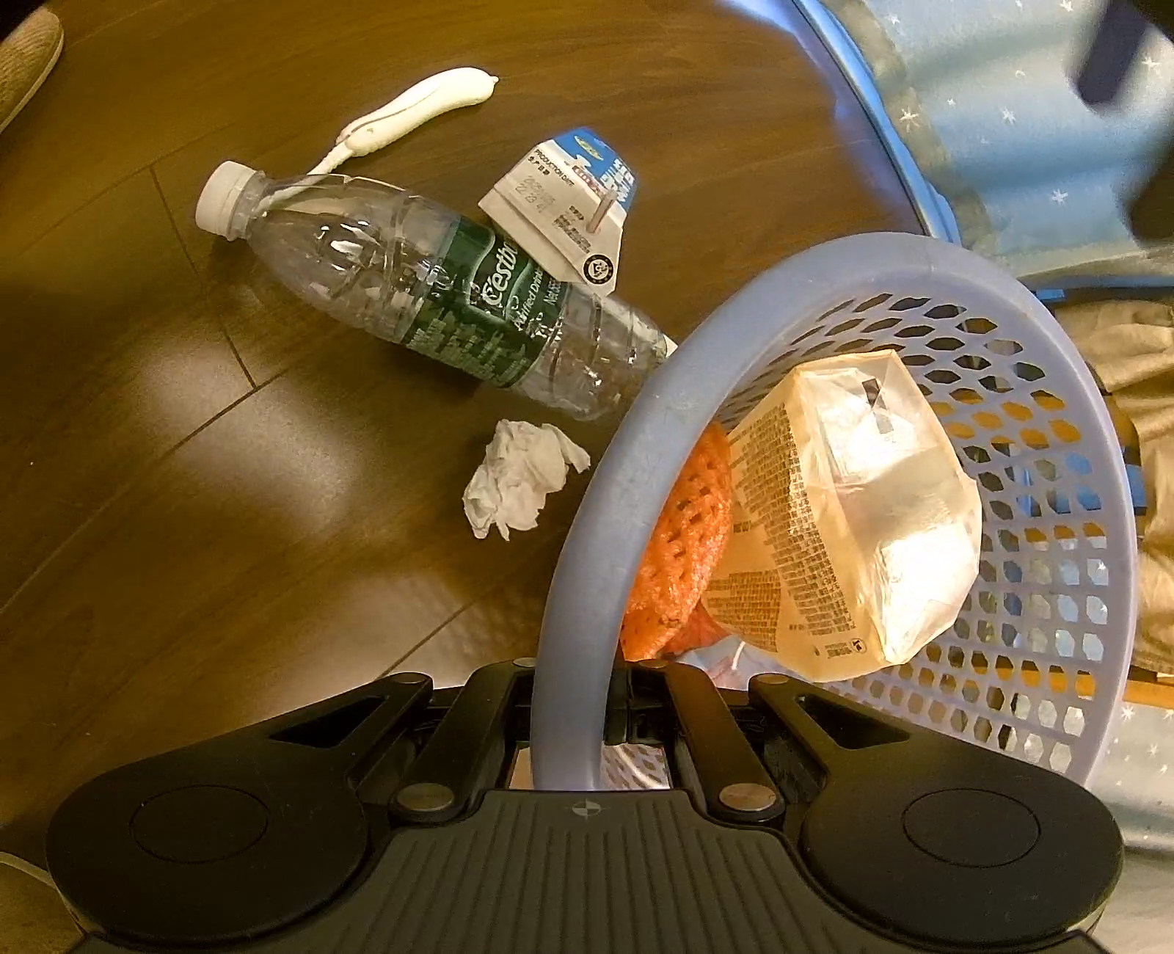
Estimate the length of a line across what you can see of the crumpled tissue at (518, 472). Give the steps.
Physical span ≈ 5.8 cm
Endpoints: (470, 526), (558, 429)
Span in the image = sqrt((558 - 470)^2 + (526 - 429)^2) = 131 px
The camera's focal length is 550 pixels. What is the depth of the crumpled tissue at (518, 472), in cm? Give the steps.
Distance = focal length * physical span / span in the image = 550 * 5.8 / 131 = 24.4 cm
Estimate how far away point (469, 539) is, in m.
0.245
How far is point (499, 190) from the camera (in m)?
0.193
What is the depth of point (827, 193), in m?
0.422
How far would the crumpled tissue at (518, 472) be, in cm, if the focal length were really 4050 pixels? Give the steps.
Distance = focal length * physical span / span in the image = 4050 * 5.8 / 131 = 179.3 cm
